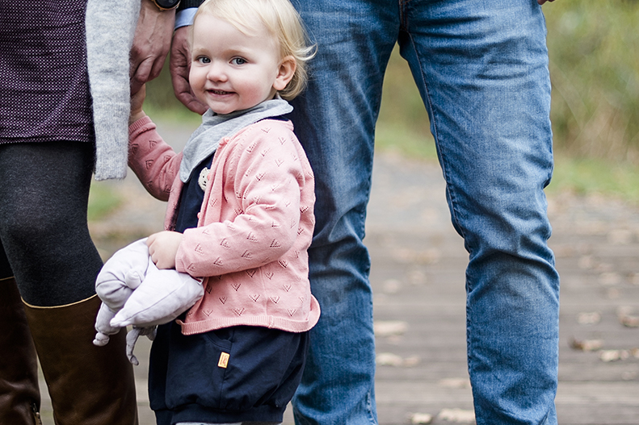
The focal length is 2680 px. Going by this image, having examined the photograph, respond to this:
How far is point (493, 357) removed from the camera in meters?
5.09

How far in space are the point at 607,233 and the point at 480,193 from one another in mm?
11327

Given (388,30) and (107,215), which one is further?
(107,215)

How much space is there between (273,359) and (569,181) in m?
18.3

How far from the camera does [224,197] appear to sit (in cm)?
457

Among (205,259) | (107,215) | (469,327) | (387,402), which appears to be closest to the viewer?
(205,259)

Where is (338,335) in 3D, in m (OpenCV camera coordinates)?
(0.04, 0.24, 5.16)

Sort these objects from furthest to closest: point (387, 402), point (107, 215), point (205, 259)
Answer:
1. point (107, 215)
2. point (387, 402)
3. point (205, 259)

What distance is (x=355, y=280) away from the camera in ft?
17.0

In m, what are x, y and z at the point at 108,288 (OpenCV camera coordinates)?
(-0.35, 0.13, 4.41)

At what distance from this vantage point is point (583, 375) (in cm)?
883

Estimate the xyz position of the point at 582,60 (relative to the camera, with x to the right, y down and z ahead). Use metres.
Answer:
(2.56, -1.48, 26.02)

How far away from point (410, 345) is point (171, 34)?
4945mm

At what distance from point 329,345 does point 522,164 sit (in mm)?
532

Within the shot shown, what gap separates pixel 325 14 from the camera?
4982mm

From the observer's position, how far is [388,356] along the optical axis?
378 inches

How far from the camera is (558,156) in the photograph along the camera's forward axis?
27313 millimetres

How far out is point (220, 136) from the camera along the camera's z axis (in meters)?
4.63

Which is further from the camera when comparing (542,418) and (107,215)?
(107,215)

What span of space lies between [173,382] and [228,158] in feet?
1.29

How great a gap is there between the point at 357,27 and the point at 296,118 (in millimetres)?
215

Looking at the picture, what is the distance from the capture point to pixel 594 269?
1336cm
